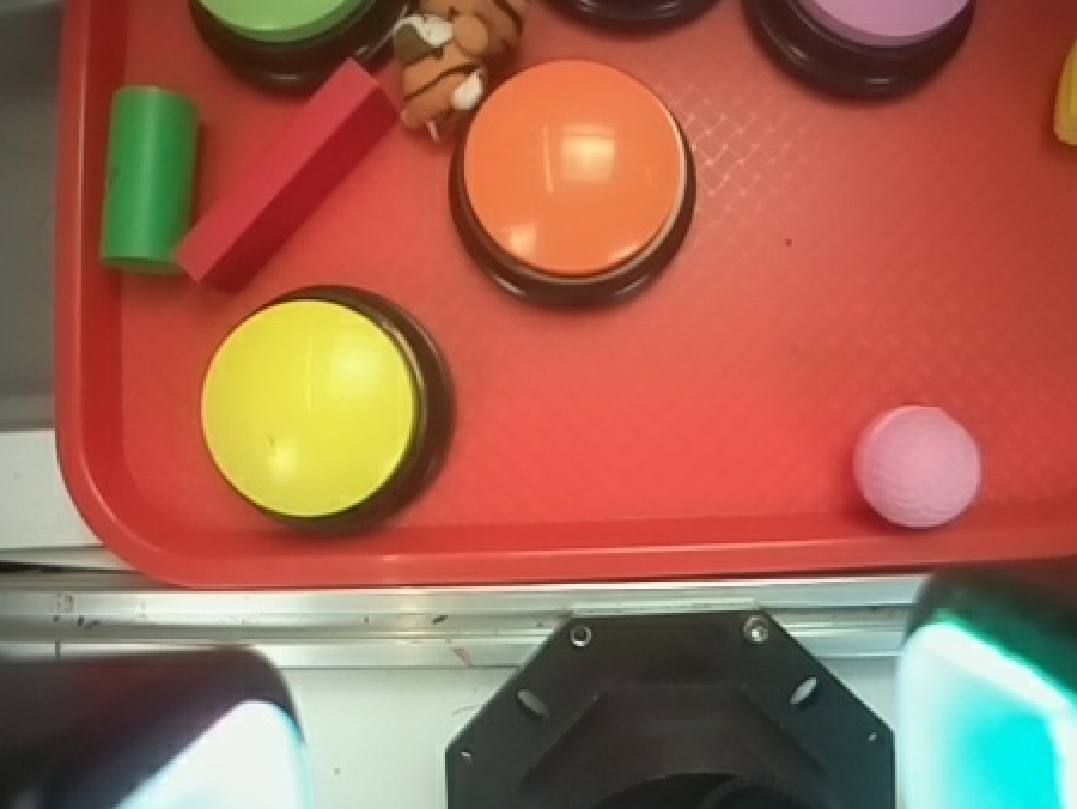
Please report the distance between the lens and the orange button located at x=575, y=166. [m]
Somewhere near 0.252 m.

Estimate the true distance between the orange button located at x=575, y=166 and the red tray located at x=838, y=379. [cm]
The distance is about 12.1 cm.

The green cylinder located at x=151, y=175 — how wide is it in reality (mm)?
Maybe 27 mm.

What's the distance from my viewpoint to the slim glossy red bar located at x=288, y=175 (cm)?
Maybe 25.7 cm.

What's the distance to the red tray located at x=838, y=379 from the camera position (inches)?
The depth is 11.3 in.

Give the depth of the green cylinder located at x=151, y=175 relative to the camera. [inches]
10.2 in, roughly.

